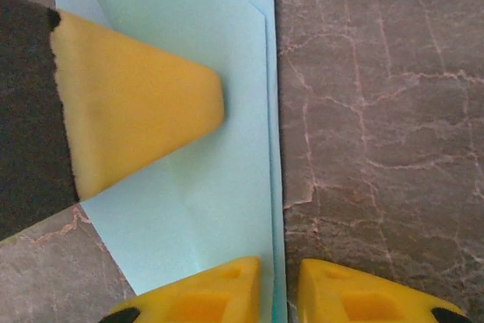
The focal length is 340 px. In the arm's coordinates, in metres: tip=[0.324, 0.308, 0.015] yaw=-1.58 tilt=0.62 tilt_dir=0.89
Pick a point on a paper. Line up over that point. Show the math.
Paper: pixel (193, 212)
Where the gripper would land: (285, 271)
Offset right in the picture ~ -0.031 m
Offset up in the picture ~ 0.013 m
Picture right, in the arm's axes = (cos(yaw), sin(yaw)) = (cos(-1.58), sin(-1.58)) = (-0.009, -1.000)
Picture up, in the arm's axes = (-sin(yaw), cos(yaw)) = (1.000, -0.009)
Move = offset right * picture right + offset up * picture up = -0.031 * (-0.009, -1.000) + 0.013 * (1.000, -0.009) = (0.013, 0.031) m
Goal = tip + move = (0.324, 0.308) + (0.013, 0.031) = (0.337, 0.339) m
Length of the move = sqrt(0.013**2 + 0.031**2) = 0.034 m
Lined up already (within 0.02 m)? 0.034 >= 0.02, so no
